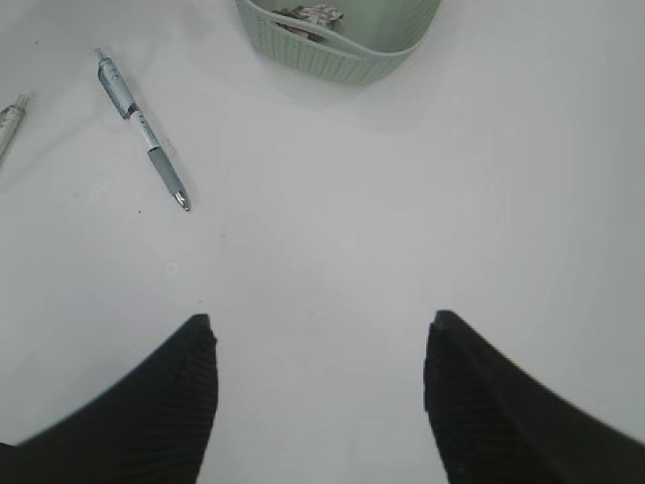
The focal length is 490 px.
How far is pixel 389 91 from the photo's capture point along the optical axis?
44.4 cm

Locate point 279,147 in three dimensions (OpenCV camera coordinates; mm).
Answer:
(-38, -64, 421)

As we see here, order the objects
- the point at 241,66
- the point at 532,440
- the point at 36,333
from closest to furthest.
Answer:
the point at 532,440 → the point at 36,333 → the point at 241,66

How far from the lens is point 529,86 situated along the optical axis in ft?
1.53

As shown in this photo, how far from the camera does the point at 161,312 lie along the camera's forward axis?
0.39 m

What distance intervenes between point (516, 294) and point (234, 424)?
0.855ft

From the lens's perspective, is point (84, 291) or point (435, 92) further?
point (435, 92)

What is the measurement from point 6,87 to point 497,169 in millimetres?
415

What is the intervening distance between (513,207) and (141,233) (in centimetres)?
32.0

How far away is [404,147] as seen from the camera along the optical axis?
17.28 inches

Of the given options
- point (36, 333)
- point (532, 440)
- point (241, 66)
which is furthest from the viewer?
point (241, 66)

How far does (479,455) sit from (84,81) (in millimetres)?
416

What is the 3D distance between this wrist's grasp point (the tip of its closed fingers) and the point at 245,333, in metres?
0.29

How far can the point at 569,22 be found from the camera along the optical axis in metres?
0.48

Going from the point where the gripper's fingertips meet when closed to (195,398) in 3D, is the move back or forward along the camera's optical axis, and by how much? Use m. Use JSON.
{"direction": "back", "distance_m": 0.023}

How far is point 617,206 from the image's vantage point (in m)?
0.46

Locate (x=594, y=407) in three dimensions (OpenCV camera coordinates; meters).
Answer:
(0.234, 0.160, 0.433)

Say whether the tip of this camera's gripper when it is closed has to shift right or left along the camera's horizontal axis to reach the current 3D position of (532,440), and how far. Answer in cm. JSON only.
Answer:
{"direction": "right", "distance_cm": 3.0}

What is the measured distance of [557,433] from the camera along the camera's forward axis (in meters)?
0.07

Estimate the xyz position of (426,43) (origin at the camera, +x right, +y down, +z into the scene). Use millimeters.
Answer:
(94, -164, 456)

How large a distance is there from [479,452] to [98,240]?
1.199 feet

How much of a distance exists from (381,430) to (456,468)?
1.072 ft

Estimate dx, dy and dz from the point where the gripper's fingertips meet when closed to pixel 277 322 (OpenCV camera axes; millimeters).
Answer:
(-37, 55, 281)

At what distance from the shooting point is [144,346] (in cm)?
38.4

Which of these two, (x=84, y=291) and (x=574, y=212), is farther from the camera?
(x=574, y=212)

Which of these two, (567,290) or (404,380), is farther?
(567,290)

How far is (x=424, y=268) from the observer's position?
0.43 m
